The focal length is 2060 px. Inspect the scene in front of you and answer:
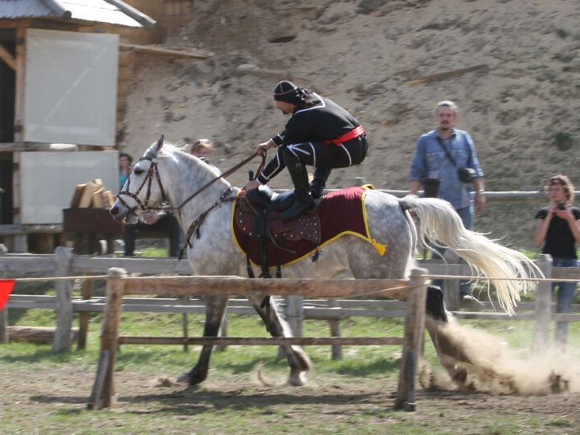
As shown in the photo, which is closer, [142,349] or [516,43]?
[142,349]

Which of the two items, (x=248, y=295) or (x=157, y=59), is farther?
(x=157, y=59)

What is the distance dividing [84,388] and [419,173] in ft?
18.3

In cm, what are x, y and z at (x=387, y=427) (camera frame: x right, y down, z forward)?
(63, 136, 1337)

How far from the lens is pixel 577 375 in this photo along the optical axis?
16766 mm

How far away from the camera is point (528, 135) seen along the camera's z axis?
110ft

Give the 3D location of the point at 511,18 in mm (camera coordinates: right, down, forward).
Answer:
(4124, -3700, 38281)

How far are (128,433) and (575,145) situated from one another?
20502 mm

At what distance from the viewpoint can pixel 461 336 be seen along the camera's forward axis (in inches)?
654

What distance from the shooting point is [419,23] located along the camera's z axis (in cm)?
4028

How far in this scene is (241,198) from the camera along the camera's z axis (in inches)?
699

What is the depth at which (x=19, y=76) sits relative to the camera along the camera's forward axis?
30.3 m

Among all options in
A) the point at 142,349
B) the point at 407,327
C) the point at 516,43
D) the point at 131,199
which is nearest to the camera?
the point at 407,327

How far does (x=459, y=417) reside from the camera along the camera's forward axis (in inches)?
552

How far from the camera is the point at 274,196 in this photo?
17.4m

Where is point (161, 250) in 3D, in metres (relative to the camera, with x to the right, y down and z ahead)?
(-1.92, 0.49, 30.80)

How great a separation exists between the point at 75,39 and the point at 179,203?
12998 mm

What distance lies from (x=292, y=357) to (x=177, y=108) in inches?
921

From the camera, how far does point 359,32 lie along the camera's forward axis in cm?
4119

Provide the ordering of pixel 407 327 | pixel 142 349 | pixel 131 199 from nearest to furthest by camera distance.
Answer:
pixel 407 327 < pixel 131 199 < pixel 142 349

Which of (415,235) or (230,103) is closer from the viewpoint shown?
(415,235)

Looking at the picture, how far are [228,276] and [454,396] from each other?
199 centimetres

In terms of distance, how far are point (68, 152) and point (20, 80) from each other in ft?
4.19
